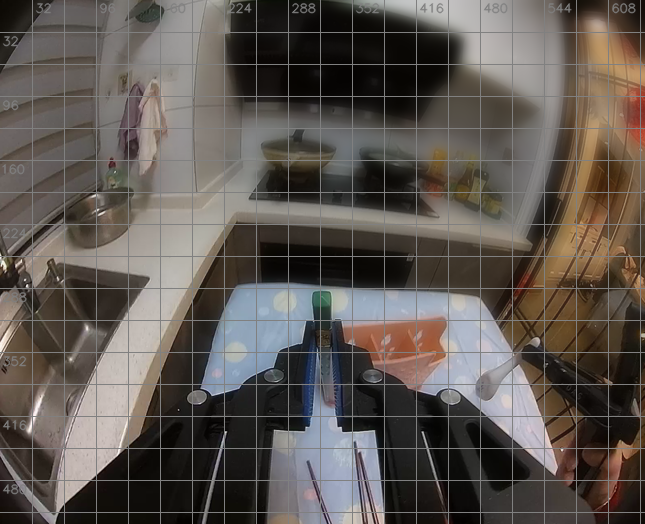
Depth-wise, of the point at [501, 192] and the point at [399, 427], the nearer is the point at [399, 427].
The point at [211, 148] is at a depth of 81.9 centimetres.
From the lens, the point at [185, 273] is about 50.6 centimetres away.
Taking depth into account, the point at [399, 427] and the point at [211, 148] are 100.4 centimetres apart.
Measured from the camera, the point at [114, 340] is 32.1 centimetres away.
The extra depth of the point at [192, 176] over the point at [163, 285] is 26.1 centimetres.
